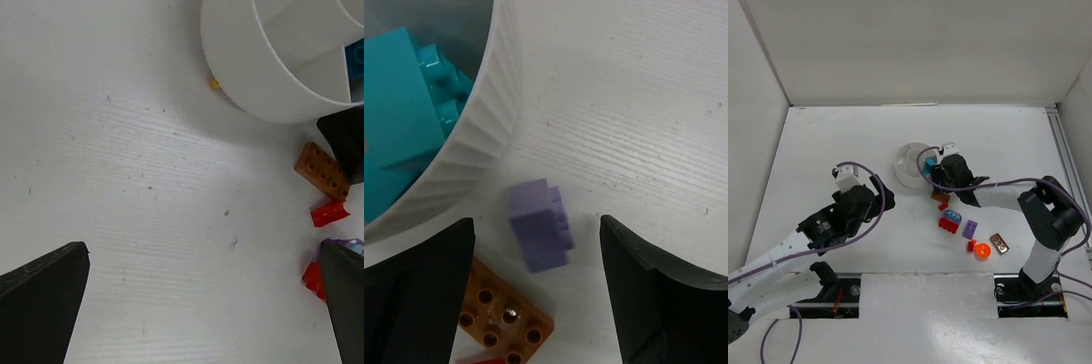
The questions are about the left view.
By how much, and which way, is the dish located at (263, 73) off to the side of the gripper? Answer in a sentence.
My estimate is 0.038 metres right.
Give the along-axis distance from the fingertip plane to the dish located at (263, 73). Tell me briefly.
Still 0.154 metres.
